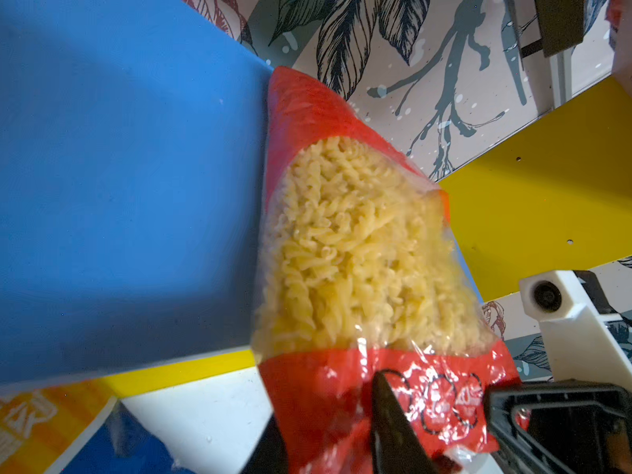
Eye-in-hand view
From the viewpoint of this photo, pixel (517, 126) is 25.3 inches away.
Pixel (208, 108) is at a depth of 5.9 inches.
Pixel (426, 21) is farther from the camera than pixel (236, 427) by 7.0 inches.
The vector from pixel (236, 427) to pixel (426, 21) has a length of 21.9 inches.
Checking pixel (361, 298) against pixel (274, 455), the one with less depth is pixel (274, 455).
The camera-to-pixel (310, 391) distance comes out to 2.9 inches.
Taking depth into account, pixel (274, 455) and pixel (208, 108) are 5.9 inches apart.
